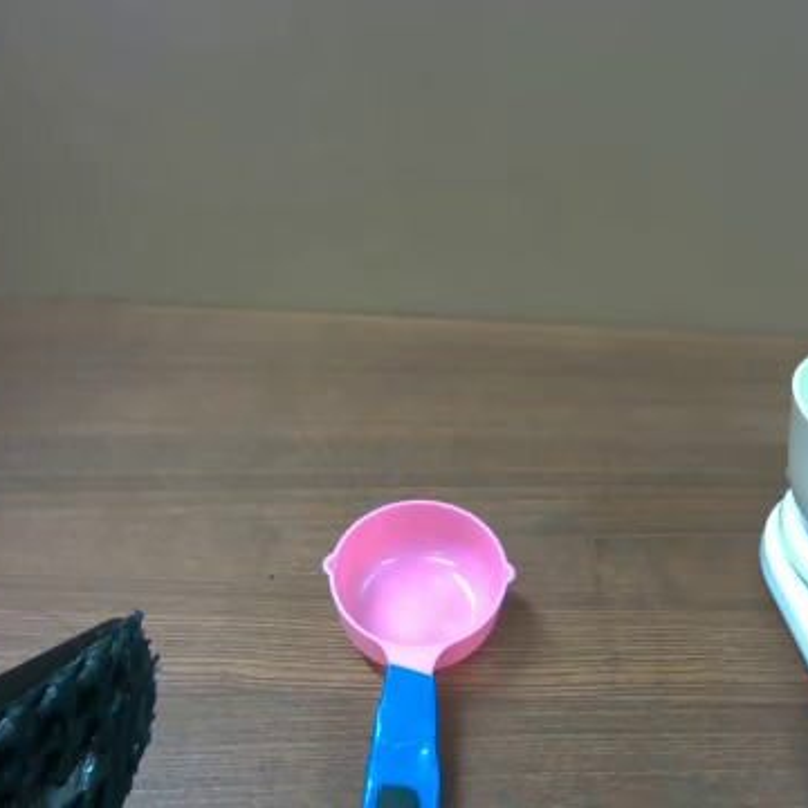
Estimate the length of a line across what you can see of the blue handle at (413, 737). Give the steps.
True size ≈ 2.1 cm
Endpoints: (375, 737), (436, 737)
Size in pixels = 436 − 375 = 61 px
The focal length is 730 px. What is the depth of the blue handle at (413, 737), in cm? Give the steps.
Distance = focal length × true size ÷ size in pixels = 730 × 2.1 ÷ 61 = 25.1 cm
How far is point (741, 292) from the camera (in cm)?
62.7
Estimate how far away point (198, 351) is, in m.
0.535
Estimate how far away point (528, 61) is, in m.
0.529
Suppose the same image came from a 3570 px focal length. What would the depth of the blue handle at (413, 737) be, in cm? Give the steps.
Distance = focal length × true size ÷ size in pixels = 3570 × 2.1 ÷ 61 = 122.9 cm
